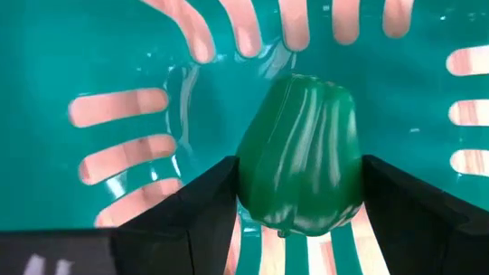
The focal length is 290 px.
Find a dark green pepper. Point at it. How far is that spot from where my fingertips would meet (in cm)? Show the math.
Where the fingertips would meet: at (304, 168), depth ≈ 10.9 cm
Dark green pepper: at (299, 156), depth ≈ 9.1 cm
Ahead = object depth - fingertip depth = 9.1 - 10.9 = -1.8 cm
Right of the fingertips ≈ -0.3 cm
Down from the fingertips ≈ -0.7 cm
Total distance = √(ahead² + right² + down²) = √((-1.8)² + (-0.3)² + (-0.7)²) = 2.0 cm
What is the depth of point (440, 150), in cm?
16.1
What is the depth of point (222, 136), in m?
0.172
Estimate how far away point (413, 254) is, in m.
0.072
